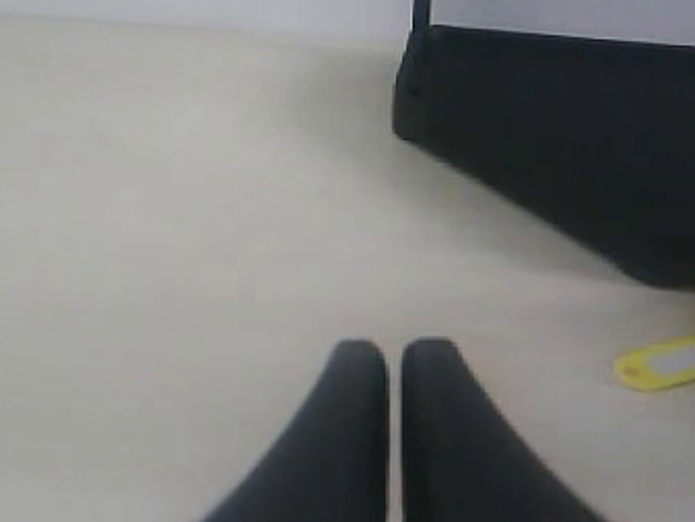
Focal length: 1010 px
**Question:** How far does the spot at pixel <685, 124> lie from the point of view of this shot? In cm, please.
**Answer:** 56.4

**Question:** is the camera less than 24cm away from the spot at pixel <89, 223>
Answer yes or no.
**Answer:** no

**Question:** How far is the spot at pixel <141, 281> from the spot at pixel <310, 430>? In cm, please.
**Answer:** 38.3

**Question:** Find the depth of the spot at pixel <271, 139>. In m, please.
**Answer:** 0.579

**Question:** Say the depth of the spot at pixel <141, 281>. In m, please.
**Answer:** 0.466

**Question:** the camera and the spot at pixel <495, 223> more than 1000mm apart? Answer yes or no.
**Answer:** no

